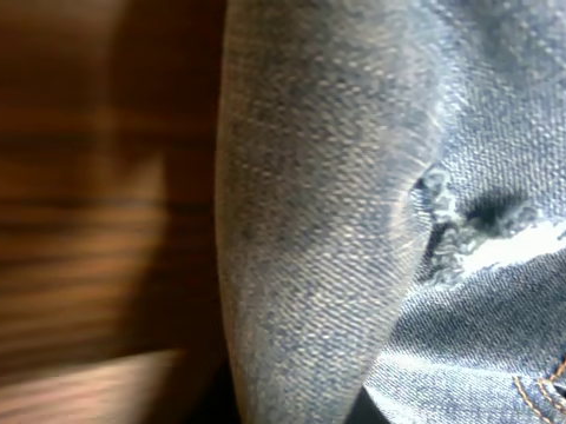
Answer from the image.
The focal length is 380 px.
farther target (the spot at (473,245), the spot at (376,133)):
The spot at (473,245).
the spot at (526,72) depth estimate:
9.0 centimeters.
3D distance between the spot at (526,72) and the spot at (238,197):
7.5 centimeters.
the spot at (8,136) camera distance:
6.6 centimeters.
